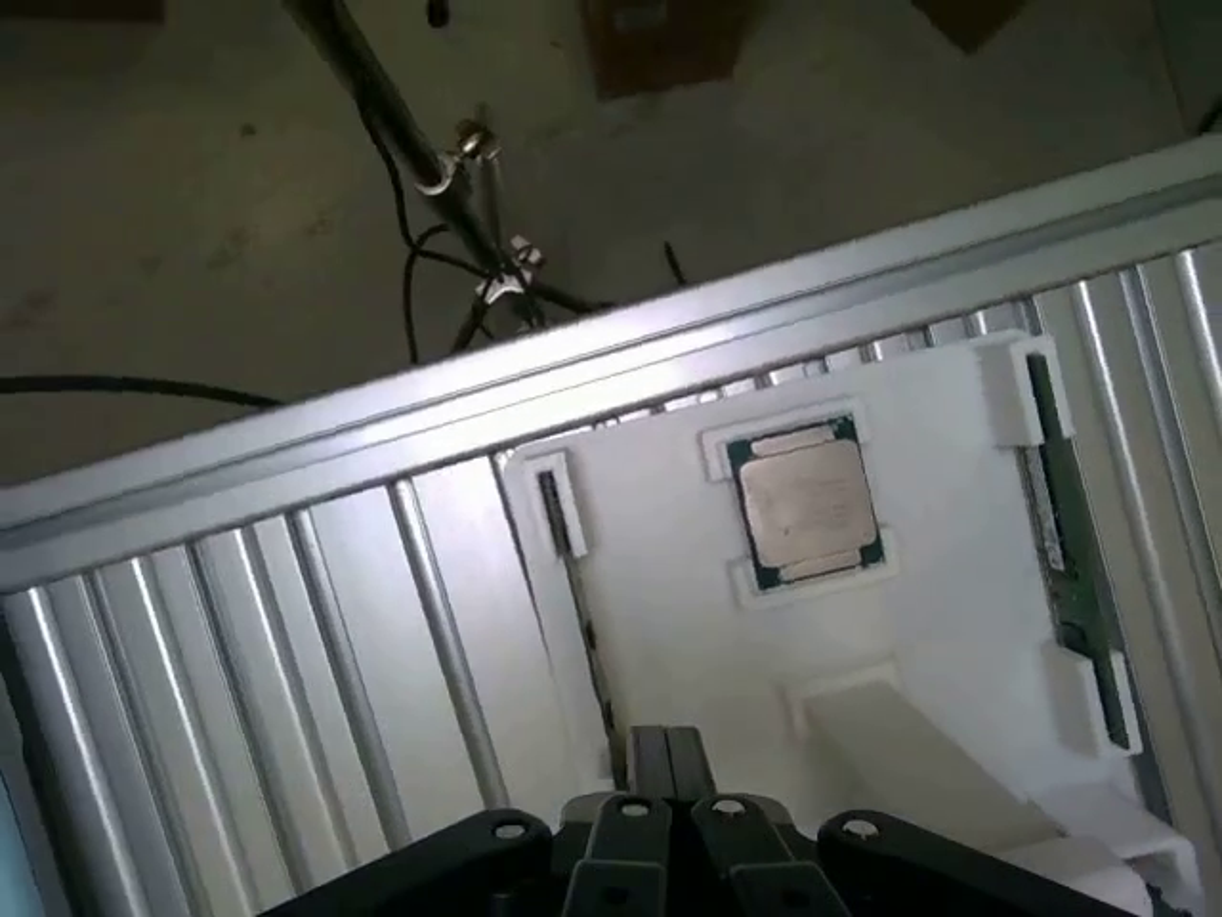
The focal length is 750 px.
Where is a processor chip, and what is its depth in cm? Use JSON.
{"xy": [804, 488], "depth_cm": 25.5}
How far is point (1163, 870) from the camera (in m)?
0.234
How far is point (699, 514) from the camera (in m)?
0.269
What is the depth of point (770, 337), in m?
0.273
